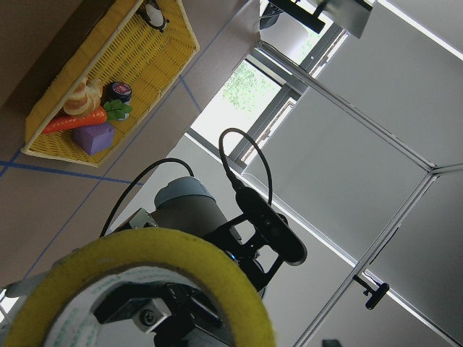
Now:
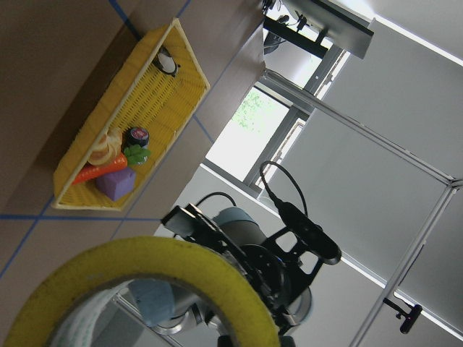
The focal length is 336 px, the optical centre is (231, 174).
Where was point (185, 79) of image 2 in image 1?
[174, 37]
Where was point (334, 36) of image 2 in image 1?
[332, 10]
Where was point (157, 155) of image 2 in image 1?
[139, 114]
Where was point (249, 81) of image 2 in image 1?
[242, 51]
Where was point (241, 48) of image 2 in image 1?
[236, 14]
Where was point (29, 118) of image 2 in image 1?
[0, 54]
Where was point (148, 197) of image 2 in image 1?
[129, 159]
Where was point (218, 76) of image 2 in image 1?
[209, 40]
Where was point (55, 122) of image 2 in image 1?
[29, 63]
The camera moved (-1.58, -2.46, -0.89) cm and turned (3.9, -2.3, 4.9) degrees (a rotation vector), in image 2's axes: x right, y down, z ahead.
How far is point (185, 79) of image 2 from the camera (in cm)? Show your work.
Same point in image 1: (174, 37)
Lens distortion: small
Corrected for the turn = (174, 37) rotated by (-3.9, 2.3, -4.9) degrees = (179, 68)
Shift in y = 68 - 79 = -11 px
Pixels from centre = 68 - 174 = -106 px
Depth = (focal length × move down - pixels from centre × move ahead) / shift = (336 × (-2.46) - (-106) × (-0.89)) / (-11) = (-826.56 - 94.34) / (-11) = -920.9 / (-11) = 83.7 cm
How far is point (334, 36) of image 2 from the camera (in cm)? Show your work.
Same point in image 1: (332, 10)
Lens distortion: small
Corrected for the turn = (332, 10) rotated by (-3.9, 2.3, -4.9) degrees = (330, 27)
Shift in y = 27 - 36 = -9 px, too small to triangulate
Depth by eye ≈ 113.1 cm
